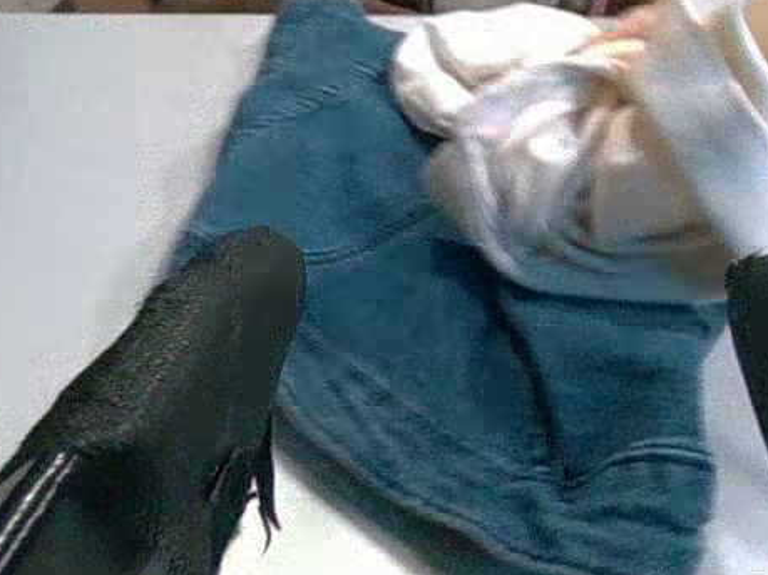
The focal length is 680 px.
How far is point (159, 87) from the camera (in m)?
0.456
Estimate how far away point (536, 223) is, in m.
0.231
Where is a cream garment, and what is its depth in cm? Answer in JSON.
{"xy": [614, 164], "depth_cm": 21.5}
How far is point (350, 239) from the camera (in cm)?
27.5
